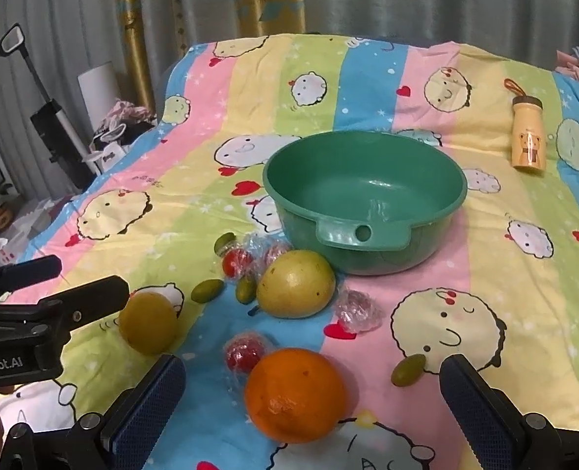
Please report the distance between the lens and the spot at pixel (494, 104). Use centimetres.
44.6 cm
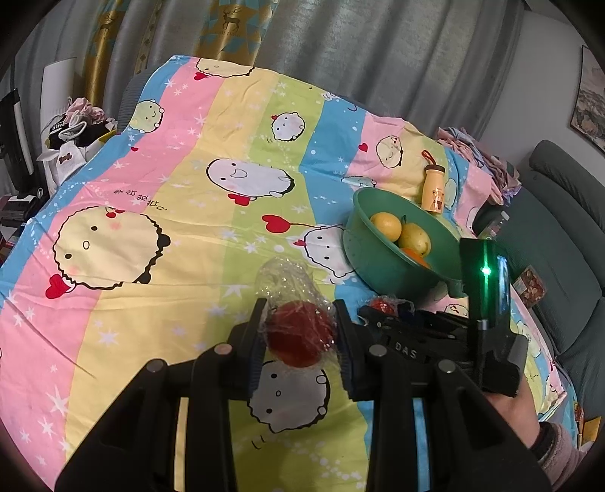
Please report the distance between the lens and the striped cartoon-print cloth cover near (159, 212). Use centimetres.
25.9 cm
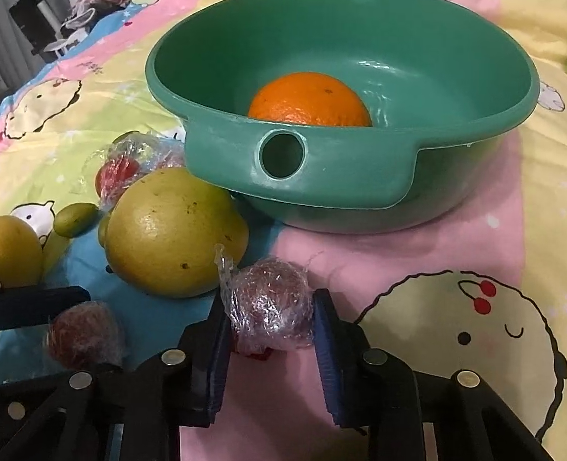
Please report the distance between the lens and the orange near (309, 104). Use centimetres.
13.7 cm
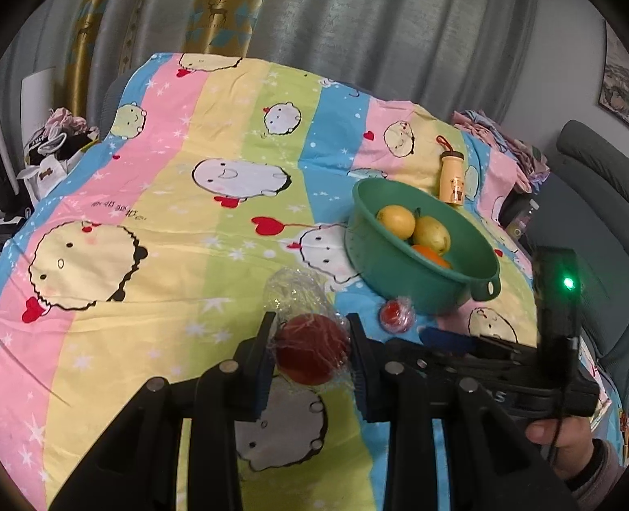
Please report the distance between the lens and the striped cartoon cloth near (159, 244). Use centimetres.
23.0 cm
